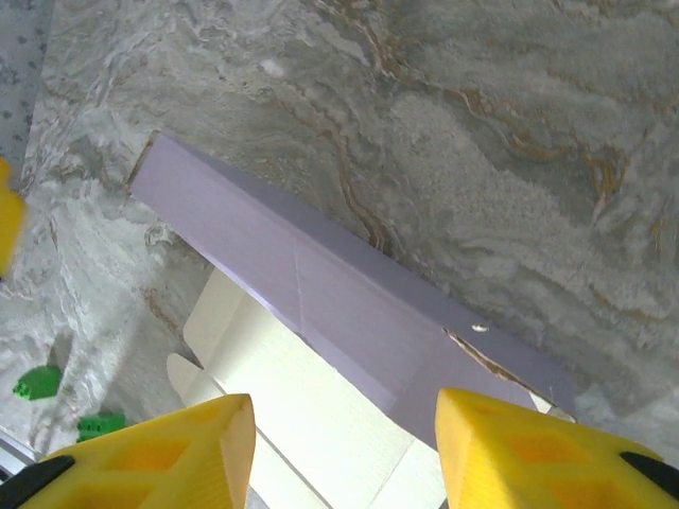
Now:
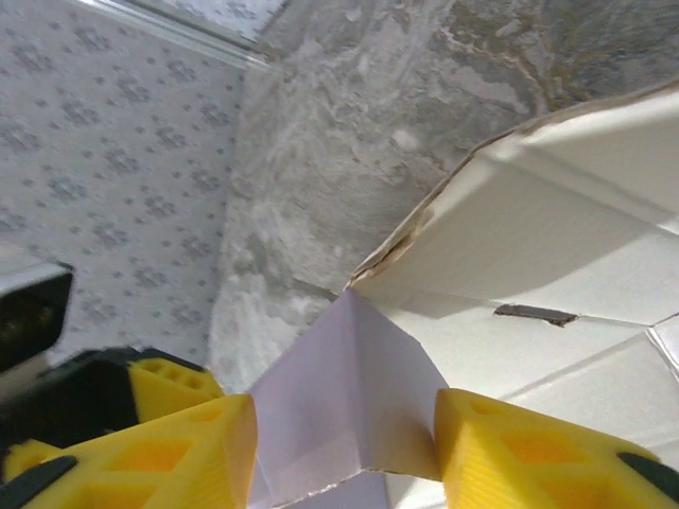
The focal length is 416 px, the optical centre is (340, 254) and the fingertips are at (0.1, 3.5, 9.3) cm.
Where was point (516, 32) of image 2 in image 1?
[365, 8]
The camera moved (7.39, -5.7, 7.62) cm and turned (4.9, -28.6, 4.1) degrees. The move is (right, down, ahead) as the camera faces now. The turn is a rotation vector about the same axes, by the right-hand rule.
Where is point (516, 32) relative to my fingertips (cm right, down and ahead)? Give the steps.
Same point in image 1: (365, 8)
Lens distortion: small
Corrected for the turn = (365, 8) rotated by (-4.9, 28.6, -4.1) degrees = (572, 11)
Shift in x = 572 - 516 = 56 px
Pixels from centre = 572 - 340 = 232 px
Depth = (focal length * move right - pixels from centre * move ahead) / shift = (416 * 7.39 - 232 * 7.62) / 56 = (3074.24 - 1767.84) / 56 = 1306.4 / 56 = 23.3 cm
Right of the camera ≈ 9.9 cm
Down from the camera ≈ -12.7 cm
From the fingertips = (right, down, depth) - fingertips = (9.9, -12.7, 23.3) - (0.1, 3.5, 9.3) = (9.8, -16.2, 14.0) cm
Would the fingertips close on that exact spot? no
